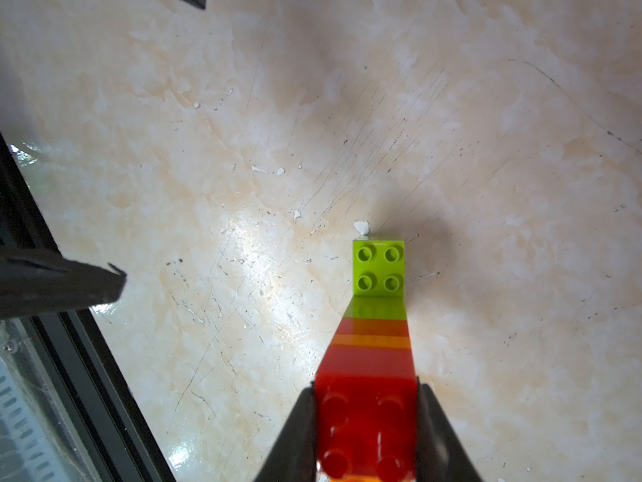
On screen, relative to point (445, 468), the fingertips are higher.
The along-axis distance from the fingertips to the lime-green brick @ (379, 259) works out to 86 millimeters.
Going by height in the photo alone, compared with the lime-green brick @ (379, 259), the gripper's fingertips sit lower.
